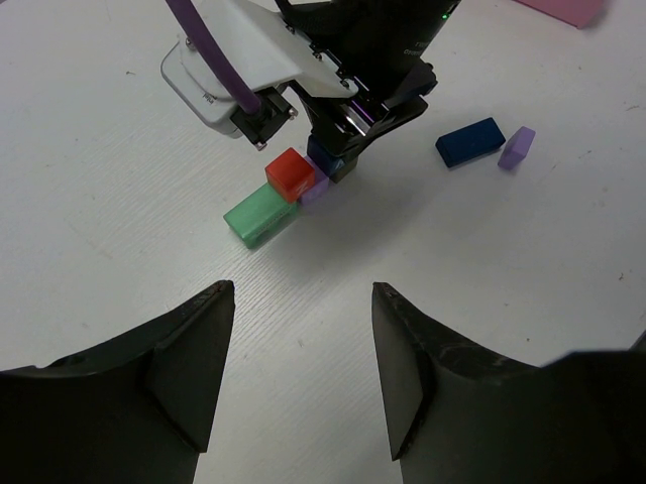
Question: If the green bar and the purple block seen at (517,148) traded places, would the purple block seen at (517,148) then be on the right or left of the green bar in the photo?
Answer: left

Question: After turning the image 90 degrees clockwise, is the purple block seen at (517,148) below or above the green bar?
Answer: below

